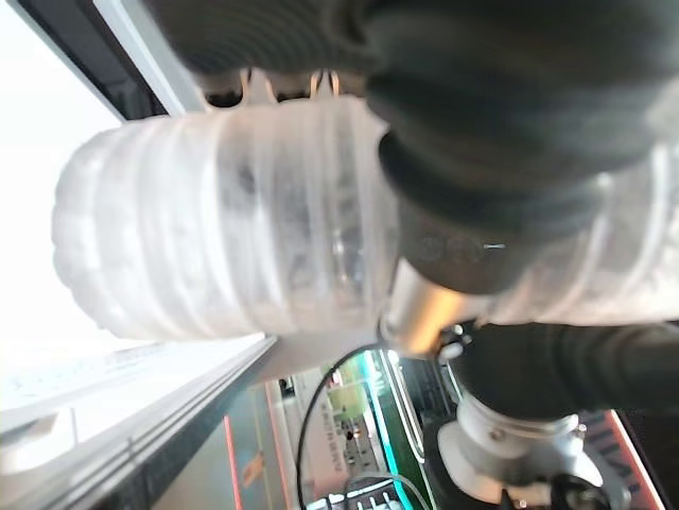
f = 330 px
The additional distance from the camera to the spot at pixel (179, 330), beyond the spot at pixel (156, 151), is 2.3 centimetres.
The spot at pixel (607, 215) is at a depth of 9.7 centimetres.
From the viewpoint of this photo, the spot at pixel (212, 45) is 7.9 centimetres away.
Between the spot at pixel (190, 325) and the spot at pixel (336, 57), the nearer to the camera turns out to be the spot at pixel (336, 57).
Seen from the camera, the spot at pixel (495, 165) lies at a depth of 7.3 centimetres.
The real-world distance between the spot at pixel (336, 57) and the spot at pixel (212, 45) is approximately 3.1 centimetres.
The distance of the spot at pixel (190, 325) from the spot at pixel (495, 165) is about 10.4 centimetres.
